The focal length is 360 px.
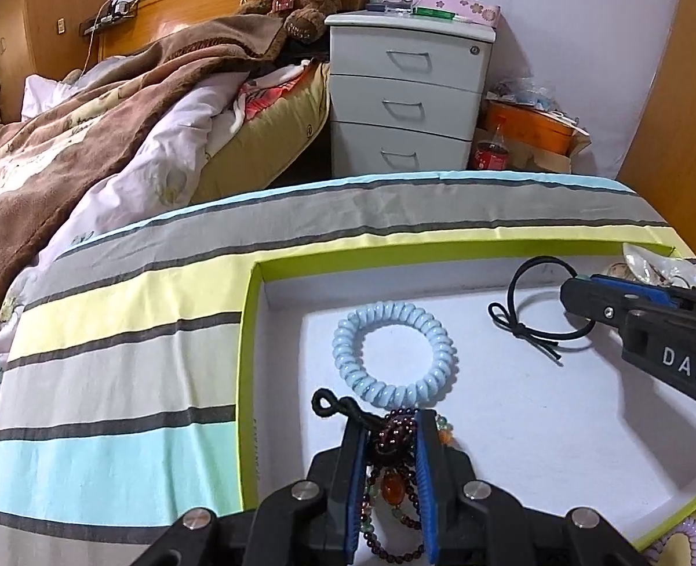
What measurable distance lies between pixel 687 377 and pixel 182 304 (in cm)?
22.4

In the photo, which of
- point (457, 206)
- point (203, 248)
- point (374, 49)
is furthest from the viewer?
point (374, 49)

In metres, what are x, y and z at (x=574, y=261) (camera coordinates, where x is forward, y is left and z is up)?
(0.178, -0.131, 0.016)

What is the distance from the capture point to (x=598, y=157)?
1075 mm

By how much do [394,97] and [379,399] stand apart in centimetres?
85.9

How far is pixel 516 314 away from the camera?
0.172 metres

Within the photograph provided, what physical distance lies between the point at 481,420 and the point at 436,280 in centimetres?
7.3

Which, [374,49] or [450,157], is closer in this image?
[374,49]

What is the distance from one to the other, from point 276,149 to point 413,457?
0.765 metres

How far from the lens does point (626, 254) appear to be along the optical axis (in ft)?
0.511

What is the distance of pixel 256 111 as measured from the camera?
69.7 centimetres

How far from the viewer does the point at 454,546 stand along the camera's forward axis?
5.4cm

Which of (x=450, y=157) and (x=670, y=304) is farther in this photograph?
(x=450, y=157)

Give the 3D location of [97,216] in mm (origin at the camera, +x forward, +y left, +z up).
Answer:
(356, 310, 92)

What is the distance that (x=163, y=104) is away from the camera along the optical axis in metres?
0.515

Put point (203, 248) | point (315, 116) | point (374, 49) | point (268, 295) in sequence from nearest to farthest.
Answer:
point (268, 295), point (203, 248), point (374, 49), point (315, 116)

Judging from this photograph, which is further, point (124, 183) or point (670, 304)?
point (124, 183)

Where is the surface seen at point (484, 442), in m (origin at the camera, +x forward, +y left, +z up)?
(0.127, -0.055, -0.064)

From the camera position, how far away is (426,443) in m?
0.088

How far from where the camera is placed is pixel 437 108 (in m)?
0.802

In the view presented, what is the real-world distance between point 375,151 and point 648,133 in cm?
94.8

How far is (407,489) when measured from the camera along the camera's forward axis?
99 millimetres

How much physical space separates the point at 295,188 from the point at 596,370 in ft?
0.746
